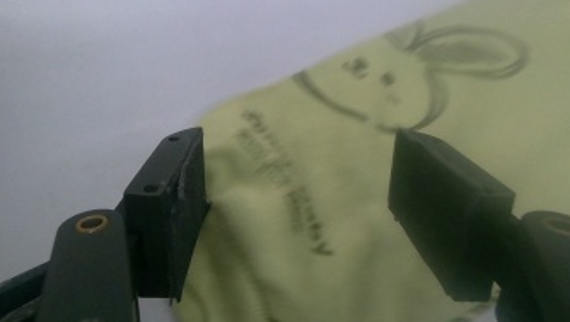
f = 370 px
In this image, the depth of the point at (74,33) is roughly 14 centimetres.
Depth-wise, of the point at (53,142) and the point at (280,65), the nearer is the point at (53,142).
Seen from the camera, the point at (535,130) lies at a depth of 14 centimetres.
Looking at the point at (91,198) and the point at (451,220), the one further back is the point at (91,198).
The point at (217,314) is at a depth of 8 centimetres.
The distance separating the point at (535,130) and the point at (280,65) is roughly 10 centimetres.
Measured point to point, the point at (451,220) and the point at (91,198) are 10 centimetres apart.
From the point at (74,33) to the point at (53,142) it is 5 centimetres.
